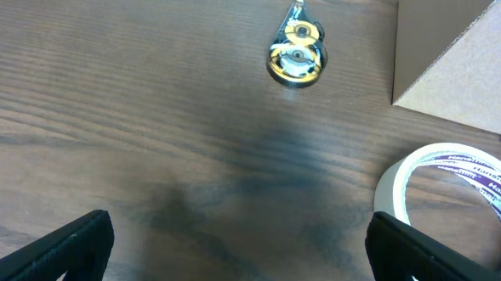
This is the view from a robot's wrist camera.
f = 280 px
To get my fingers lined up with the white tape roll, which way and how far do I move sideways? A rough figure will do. right 6 inches
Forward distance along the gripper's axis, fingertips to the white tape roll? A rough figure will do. 3 inches
